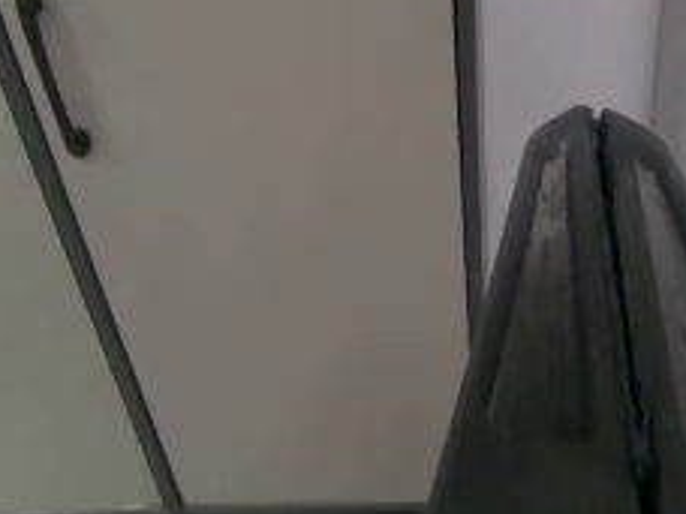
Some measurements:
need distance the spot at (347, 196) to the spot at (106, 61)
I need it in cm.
14.7 centimeters
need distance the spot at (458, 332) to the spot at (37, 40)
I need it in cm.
30.7 centimeters
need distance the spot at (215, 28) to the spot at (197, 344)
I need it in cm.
24.6 centimeters
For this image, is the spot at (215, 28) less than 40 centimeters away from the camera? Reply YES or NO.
NO
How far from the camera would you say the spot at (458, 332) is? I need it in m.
0.658 meters
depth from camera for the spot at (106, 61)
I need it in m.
0.540 meters
